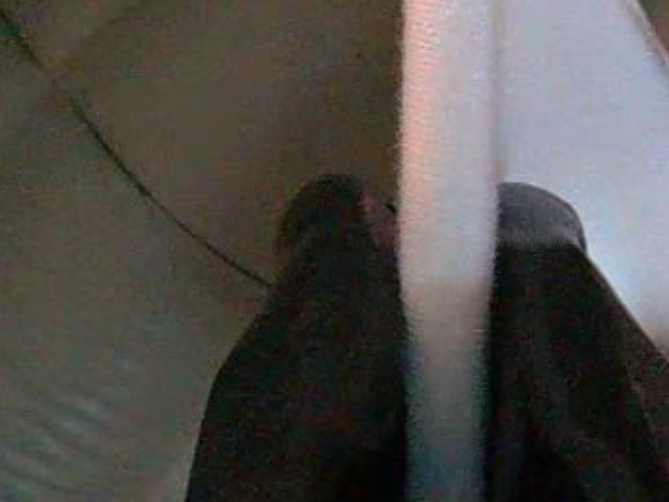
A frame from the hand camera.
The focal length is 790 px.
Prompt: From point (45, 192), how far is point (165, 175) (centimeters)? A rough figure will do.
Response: 10

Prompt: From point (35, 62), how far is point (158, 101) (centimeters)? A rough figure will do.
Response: 17

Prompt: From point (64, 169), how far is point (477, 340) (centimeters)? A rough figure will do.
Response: 53

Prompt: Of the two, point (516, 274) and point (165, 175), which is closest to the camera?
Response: point (516, 274)

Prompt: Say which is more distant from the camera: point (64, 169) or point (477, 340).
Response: point (64, 169)

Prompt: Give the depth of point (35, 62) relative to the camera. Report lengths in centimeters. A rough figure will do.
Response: 64

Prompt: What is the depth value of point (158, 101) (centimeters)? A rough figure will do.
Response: 53

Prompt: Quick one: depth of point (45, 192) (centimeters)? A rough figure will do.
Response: 55

